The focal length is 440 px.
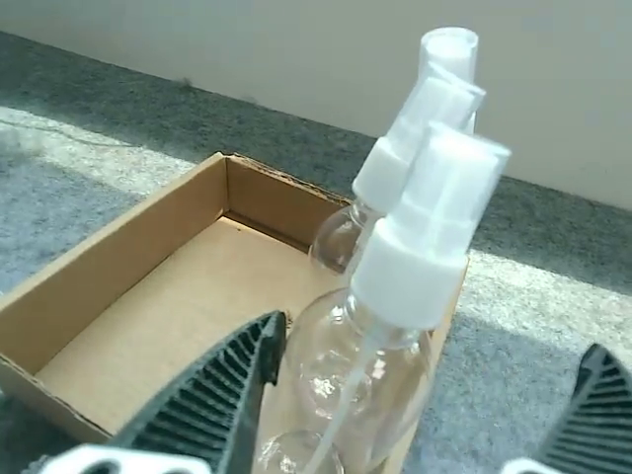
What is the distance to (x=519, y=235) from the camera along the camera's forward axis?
1.036 feet

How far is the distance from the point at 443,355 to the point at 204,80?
31.7cm

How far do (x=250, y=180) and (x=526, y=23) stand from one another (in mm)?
220

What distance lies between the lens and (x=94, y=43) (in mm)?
415

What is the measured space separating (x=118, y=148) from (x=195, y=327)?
17.1cm

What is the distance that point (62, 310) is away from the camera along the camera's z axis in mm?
189

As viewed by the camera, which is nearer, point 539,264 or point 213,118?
point 539,264

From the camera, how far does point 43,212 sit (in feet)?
0.853

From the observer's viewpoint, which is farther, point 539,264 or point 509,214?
point 509,214

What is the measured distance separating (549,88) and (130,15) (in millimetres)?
349

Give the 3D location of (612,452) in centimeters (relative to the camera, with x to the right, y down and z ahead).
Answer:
(5.0, 3.8, 7.8)

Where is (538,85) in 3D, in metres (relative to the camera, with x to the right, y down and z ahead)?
(0.156, -0.112, 0.329)

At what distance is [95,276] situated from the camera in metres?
0.199

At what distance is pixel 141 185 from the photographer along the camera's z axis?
293 millimetres

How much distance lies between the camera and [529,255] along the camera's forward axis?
301mm

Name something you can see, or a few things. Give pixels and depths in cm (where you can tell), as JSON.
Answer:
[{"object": "capped bottle", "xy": [346, 379]}, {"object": "cardboard box", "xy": [110, 268], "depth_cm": 20.5}]

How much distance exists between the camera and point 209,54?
0.388 m

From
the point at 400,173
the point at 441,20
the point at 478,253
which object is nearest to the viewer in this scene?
the point at 400,173
